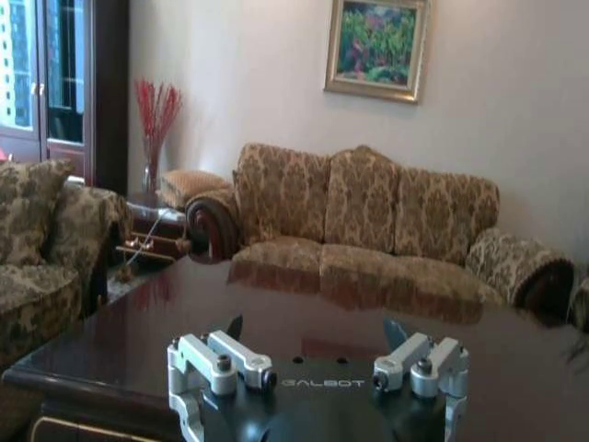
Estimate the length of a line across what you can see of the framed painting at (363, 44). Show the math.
True size ≈ 78.3 cm
Opposite edges: (330, 41), (424, 51)
Apparent size = √((424 − 330)² + (51 − 41)²) = 95 px
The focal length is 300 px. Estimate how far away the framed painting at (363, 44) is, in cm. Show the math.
Depth = focal length × true size / apparent size = 300 × 78.3 / 95 = 247.3 cm
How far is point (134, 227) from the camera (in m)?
2.005
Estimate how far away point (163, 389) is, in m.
0.613
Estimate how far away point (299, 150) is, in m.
2.680
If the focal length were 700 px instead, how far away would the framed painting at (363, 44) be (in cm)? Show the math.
Depth = focal length × true size / apparent size = 700 × 78.3 / 95 = 576.9 cm
